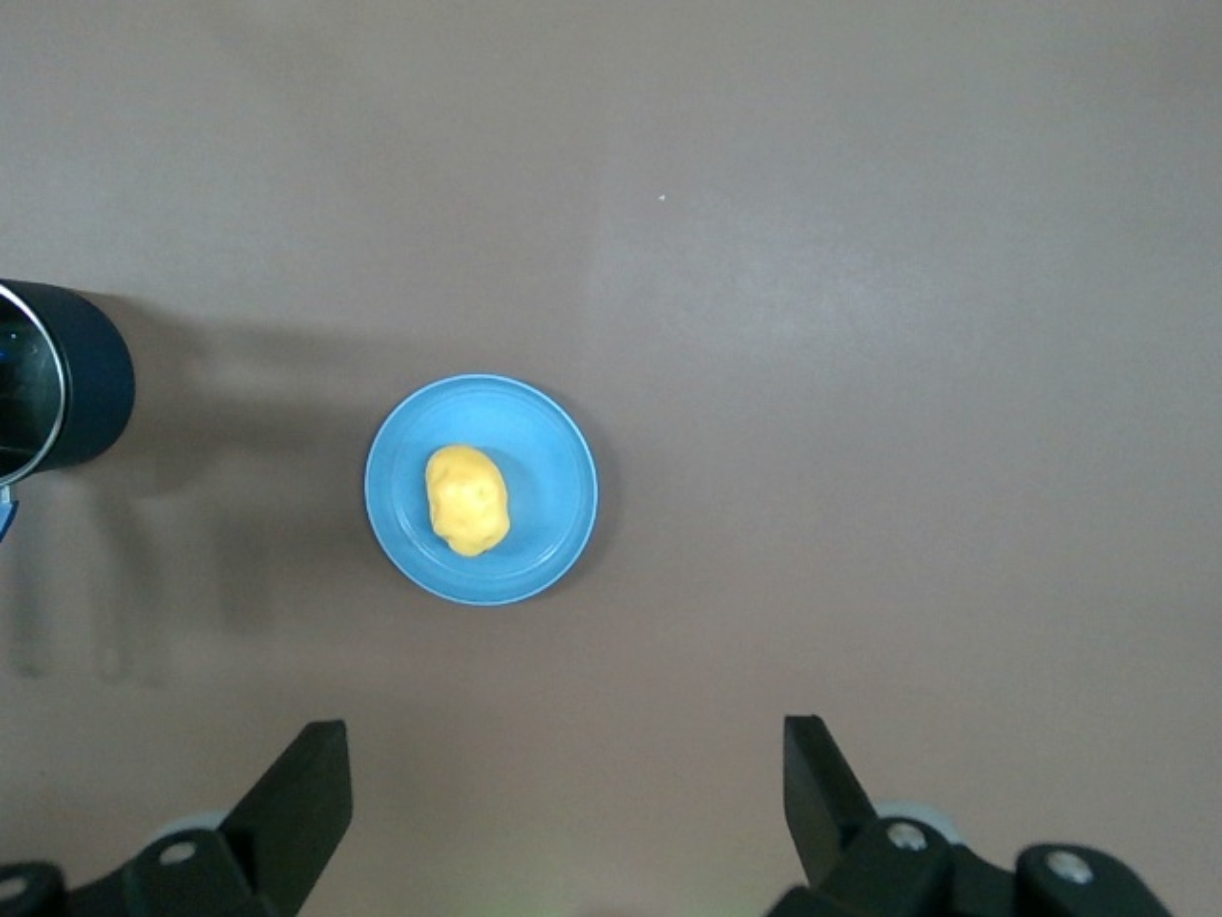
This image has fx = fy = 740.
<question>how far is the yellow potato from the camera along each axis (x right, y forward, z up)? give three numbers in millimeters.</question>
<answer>(-118, 593, -30)</answer>
